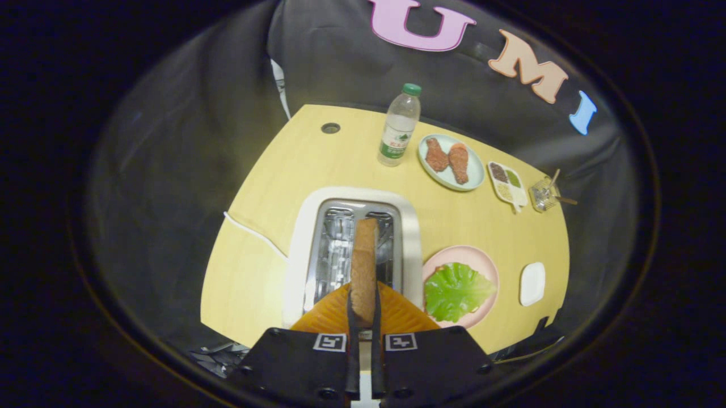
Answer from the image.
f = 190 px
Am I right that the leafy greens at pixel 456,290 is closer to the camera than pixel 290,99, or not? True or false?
True.
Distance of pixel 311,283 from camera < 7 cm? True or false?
False.
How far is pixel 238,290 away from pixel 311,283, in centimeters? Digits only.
26.7
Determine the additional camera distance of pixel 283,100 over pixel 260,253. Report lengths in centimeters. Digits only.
25.7
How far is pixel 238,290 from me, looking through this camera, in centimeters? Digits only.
26.4
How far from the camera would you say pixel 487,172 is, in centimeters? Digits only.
49.3
